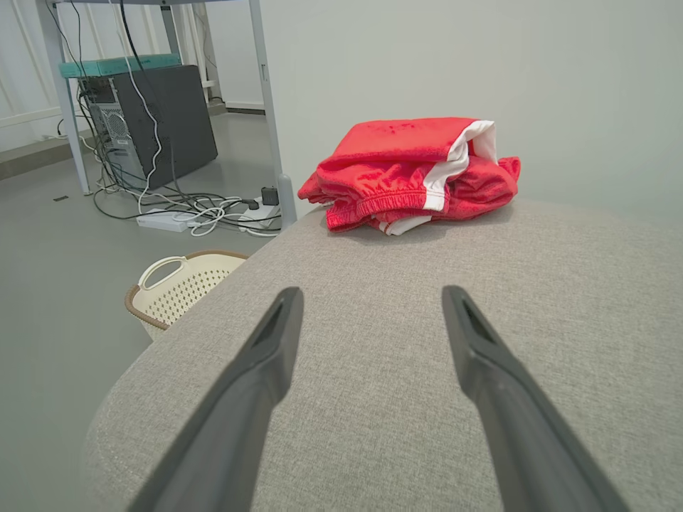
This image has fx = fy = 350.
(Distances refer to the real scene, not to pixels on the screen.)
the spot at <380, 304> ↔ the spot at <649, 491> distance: 191 millimeters
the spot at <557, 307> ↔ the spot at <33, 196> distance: 2125 millimeters
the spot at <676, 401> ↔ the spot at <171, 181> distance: 1894 millimeters
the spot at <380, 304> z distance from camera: 282 millimeters
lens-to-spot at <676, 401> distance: 182 millimeters
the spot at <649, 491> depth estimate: 152 millimeters
